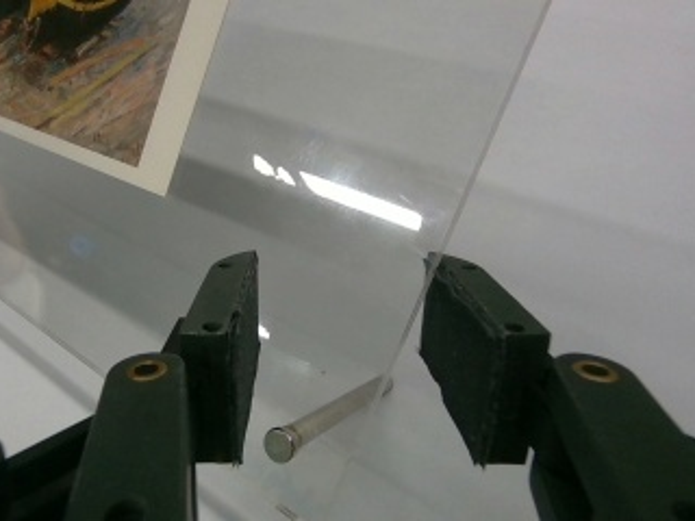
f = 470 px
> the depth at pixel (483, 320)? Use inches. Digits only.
3.1
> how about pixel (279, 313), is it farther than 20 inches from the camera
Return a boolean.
False
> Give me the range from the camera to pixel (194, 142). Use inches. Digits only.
9.8
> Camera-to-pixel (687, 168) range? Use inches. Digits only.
8.9
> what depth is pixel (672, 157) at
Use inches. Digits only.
9.1
